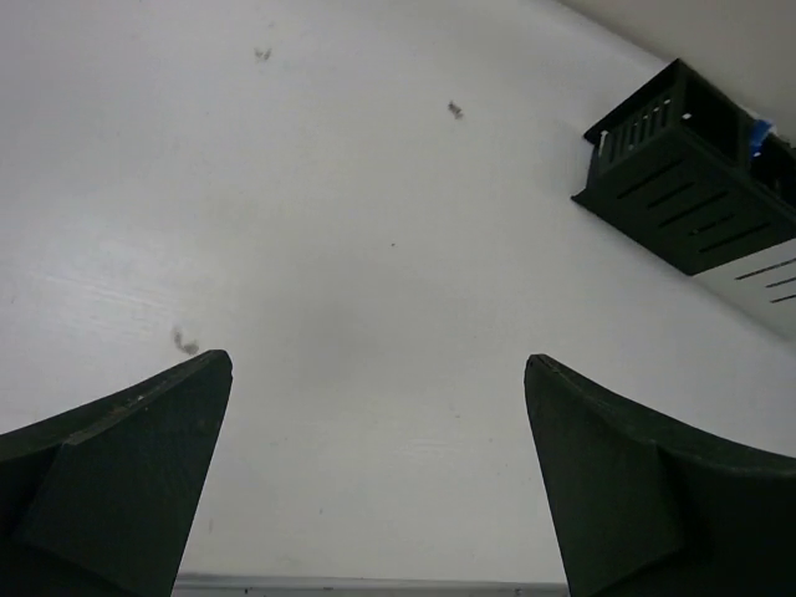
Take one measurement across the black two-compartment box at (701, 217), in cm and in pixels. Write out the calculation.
True size ≈ 14.9 cm
Edge pixels: (670, 264), (752, 142)
Apparent size = √((752 − 670)² + (264 − 142)²) = 147 px
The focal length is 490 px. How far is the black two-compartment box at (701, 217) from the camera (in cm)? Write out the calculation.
Distance = focal length × true size ÷ apparent size = 490 × 14.9 ÷ 147 = 49.7 cm
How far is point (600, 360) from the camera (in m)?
0.48
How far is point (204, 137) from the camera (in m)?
0.39
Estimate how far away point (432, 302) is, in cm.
42.2
